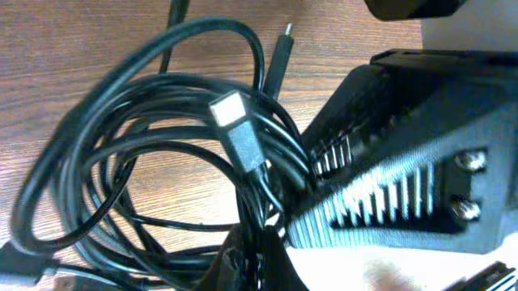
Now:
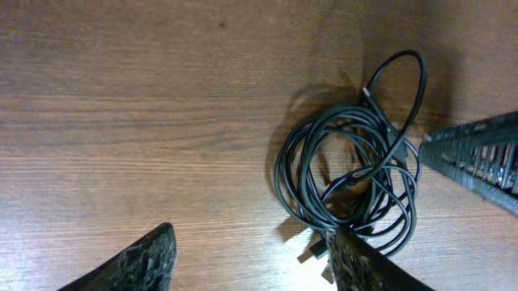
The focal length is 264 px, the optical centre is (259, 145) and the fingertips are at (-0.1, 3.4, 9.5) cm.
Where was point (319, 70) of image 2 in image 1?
[152, 29]
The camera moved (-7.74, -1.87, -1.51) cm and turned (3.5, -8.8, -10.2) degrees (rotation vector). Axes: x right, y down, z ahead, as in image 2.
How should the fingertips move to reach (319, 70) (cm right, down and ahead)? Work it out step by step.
In image 1: (152, 29)
Lens distortion: small
Corrected for the turn = (152, 29) rotated by (-3.5, 8.8, 10.2) degrees = (218, 40)
Disparity in x = 218 - 319 = -101 px
Pixels from centre = 218 - 259 = -41 px
Depth = (focal length * move right - pixels from centre * move ahead) / disparity = (264 * (-7.74) - (-41) * (-1.51)) / (-101) = (-2043.36 - 61.91) / (-101) = -2105.27 / (-101) = 20.8 cm
Right of the camera = (x - centre x) * depth / focal length = (319 - 259) * 20.8 / 264 = 4.7 cm
Down from the camera = (y - centre y) * depth / focal length = (70 - 145) * 20.8 / 264 = -5.9 cm
From the fingertips = (right, down, depth) - fingertips = (4.7, -5.9, 20.8) - (-0.1, 3.4, 9.5) = (4.8, -9.3, 11.3) cm
If I closed now, would that point be between the fingertips? no
